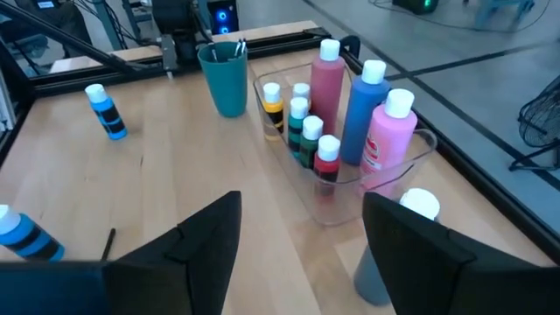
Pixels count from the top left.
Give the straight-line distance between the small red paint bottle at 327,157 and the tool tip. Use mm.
About 253 millimeters

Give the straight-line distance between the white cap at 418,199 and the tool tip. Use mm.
About 146 millimeters

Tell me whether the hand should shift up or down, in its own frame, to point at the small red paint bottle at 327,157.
Down

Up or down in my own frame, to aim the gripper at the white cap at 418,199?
Down

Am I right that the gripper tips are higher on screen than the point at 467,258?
Yes

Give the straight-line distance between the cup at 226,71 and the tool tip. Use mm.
About 415 millimeters

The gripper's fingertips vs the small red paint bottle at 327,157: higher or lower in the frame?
Lower

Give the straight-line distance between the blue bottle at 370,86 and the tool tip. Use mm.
About 299 millimeters

